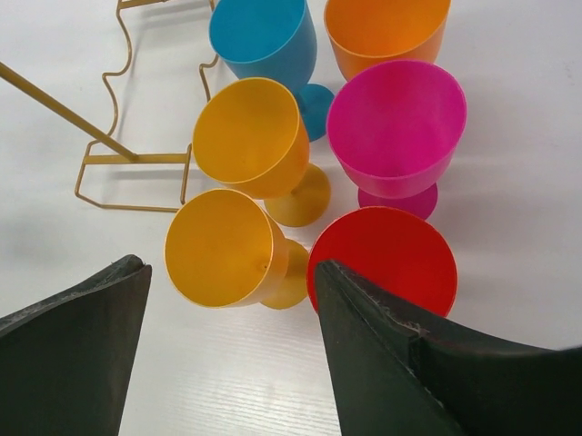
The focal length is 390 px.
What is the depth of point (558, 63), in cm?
36.6
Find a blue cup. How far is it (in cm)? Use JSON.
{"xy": [260, 29], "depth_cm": 33.2}
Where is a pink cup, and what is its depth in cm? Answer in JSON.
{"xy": [399, 108], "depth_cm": 29.2}
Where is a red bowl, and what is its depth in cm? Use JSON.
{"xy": [383, 242], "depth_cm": 24.3}
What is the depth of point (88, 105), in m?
0.583
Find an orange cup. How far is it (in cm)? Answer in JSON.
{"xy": [380, 31], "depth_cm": 30.6}
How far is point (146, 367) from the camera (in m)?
0.449
